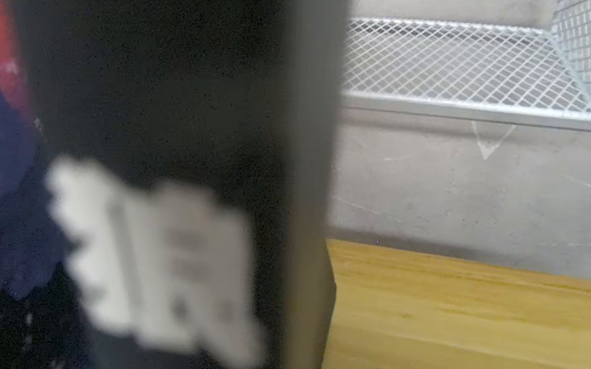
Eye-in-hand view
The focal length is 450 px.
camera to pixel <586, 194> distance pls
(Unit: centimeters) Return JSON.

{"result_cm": 40.0}

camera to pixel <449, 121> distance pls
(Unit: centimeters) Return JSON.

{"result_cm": 38.7}

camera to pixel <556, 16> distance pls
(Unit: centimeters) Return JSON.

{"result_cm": 30.7}

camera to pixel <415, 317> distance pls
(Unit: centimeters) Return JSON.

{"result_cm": 24.4}

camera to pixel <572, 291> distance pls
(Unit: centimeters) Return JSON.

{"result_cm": 26.4}

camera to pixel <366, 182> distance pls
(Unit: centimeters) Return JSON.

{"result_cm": 43.0}

